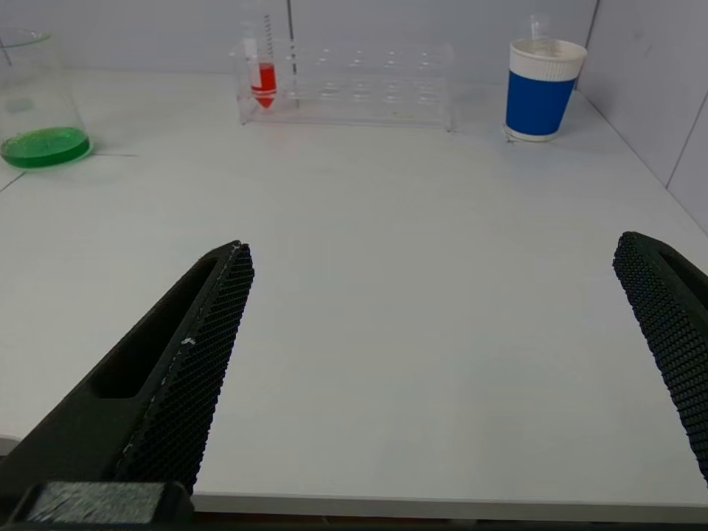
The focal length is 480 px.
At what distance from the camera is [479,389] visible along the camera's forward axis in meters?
0.26

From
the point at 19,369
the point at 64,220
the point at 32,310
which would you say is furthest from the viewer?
the point at 64,220

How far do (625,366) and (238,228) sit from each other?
0.953ft

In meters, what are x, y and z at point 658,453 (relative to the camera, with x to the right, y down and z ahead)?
(0.151, 0.094, 0.224)

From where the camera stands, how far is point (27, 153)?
0.46 m

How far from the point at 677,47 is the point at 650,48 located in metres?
0.05

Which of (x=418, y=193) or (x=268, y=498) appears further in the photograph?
(x=418, y=193)

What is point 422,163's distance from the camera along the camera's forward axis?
0.47 metres

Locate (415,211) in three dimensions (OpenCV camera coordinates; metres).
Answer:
(0.053, -0.046, 0.405)

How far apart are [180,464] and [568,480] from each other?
7.75 inches

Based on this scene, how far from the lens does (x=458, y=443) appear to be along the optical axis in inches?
9.22

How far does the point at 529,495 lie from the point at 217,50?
2.200 feet

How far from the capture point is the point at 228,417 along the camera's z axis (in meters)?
0.25

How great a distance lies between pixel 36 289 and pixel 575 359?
1.142 feet

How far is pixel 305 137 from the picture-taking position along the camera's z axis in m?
0.52

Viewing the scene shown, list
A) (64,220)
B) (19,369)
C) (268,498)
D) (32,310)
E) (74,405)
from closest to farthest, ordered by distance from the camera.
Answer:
1. (74,405)
2. (268,498)
3. (19,369)
4. (32,310)
5. (64,220)

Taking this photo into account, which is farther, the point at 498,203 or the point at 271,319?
the point at 498,203

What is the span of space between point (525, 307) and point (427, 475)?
0.14 m

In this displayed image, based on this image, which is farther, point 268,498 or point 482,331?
point 482,331

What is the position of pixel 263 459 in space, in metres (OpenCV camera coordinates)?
(-0.043, 0.093, 0.232)

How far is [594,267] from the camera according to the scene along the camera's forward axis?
341 millimetres

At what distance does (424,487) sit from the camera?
0.712 feet

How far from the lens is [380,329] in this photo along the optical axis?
0.30m
